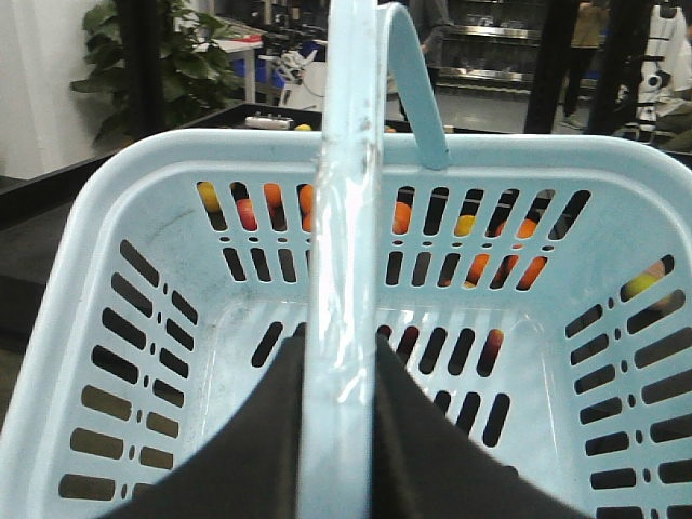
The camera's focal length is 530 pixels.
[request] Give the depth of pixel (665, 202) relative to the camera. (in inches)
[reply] ~9.1 in
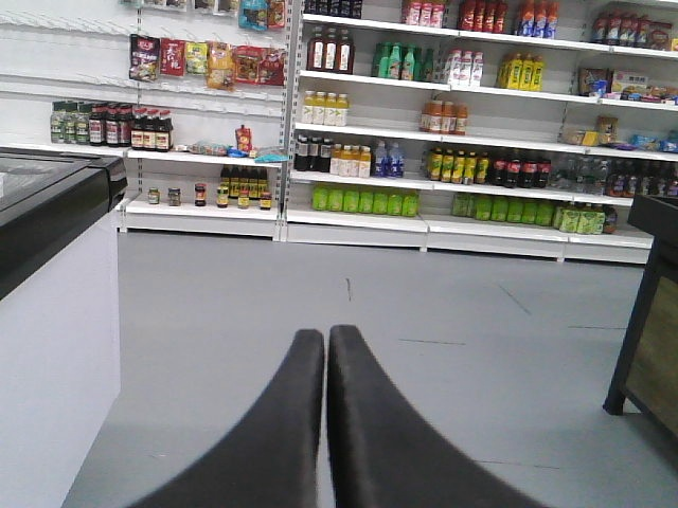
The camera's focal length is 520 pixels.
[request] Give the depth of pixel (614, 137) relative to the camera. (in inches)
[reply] ~134.9 in
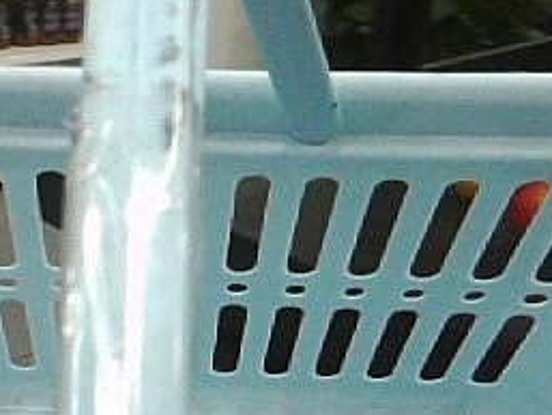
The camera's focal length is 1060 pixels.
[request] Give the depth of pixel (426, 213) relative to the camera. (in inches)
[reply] ~11.0 in
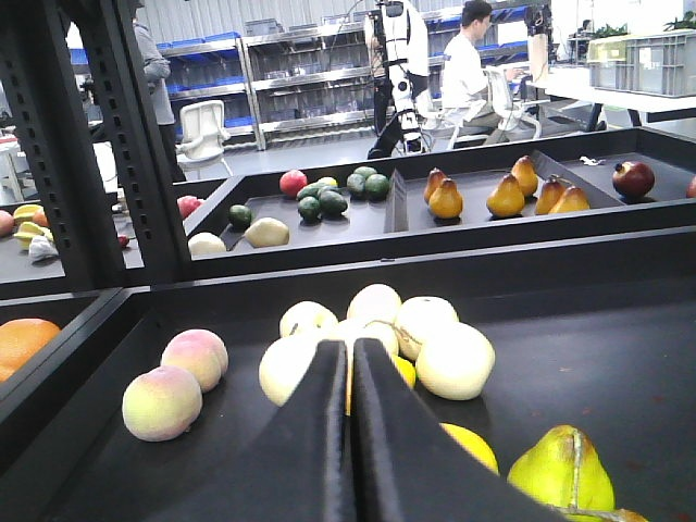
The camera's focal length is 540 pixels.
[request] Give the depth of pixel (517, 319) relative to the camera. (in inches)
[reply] ~28.8 in
